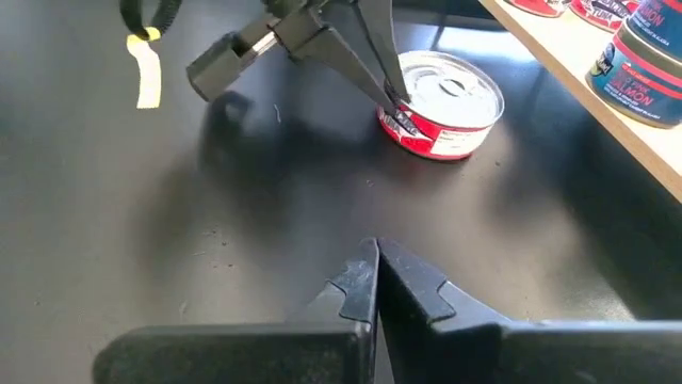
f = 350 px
Query: Which lies at a shorter distance from the camera: point (498, 272) or the yellow tag @ (146, 64)?
Result: point (498, 272)
Query: Let me check the distance from the yellow tag @ (146, 64) to point (201, 153). Give it in m. Digits only.
Result: 0.094
Query: What's the distance to point (290, 218) from the camera position (m)? Digits only.
Result: 0.189
Query: What depth would a depth sensor at the camera report for point (279, 48) (m)? Digits only.
Result: 0.295
Query: How far does the camera sit from point (385, 201) (m)? Digits only.
Result: 0.211
Query: Find the distance between point (448, 29) and the camera. Give it in m. Digits only.
Result: 0.399
Query: Depth estimate for point (201, 153), please. Give it in m. Digits only.
Result: 0.204
Query: How far from the camera would you say point (515, 156) is (m)? Digits only.
Result: 0.270
